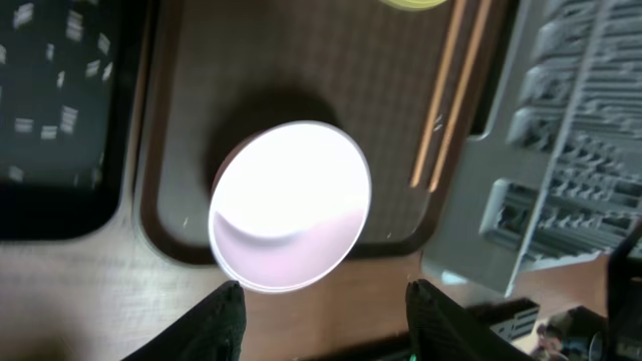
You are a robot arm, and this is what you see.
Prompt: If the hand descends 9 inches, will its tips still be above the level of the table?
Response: no

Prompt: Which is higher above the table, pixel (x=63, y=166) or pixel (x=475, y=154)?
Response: Pixel (x=475, y=154) is higher.

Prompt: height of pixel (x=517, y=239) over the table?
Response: It's 3.5 inches up.

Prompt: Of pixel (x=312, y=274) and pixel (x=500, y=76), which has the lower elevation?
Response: Pixel (x=500, y=76) is lower.

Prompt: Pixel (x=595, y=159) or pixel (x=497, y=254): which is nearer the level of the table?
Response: Pixel (x=595, y=159) is lower.

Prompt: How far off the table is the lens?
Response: The camera is at 9.0 inches.

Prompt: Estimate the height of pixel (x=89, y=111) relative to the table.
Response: It's 0.0 inches up.

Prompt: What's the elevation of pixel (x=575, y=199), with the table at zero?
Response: Its height is 0.7 inches.

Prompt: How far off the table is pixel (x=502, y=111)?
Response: It's 1.5 inches up.

